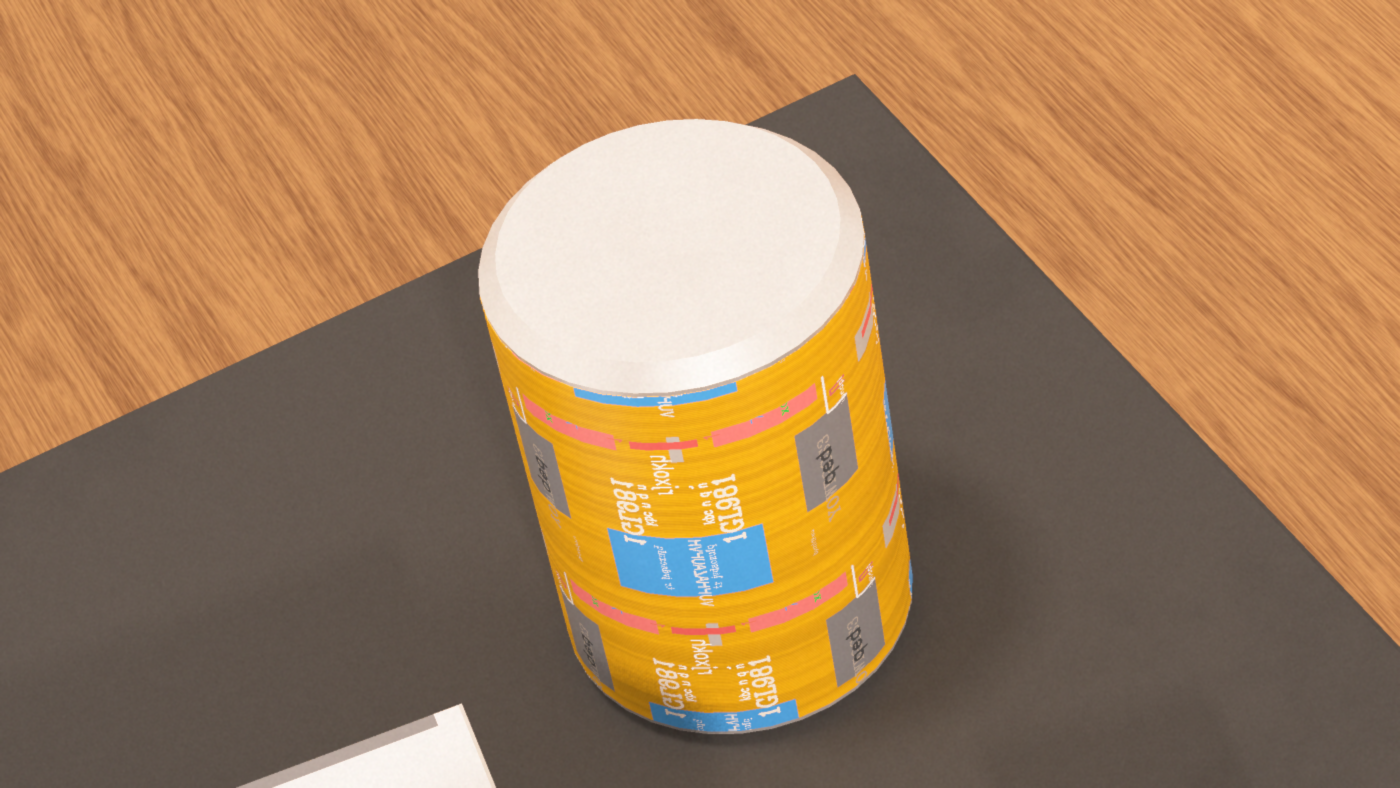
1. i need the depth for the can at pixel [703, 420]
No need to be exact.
595 millimetres
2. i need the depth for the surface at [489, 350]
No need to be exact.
755 millimetres
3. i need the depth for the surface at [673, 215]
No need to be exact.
615 millimetres
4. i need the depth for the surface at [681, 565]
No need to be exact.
624 millimetres
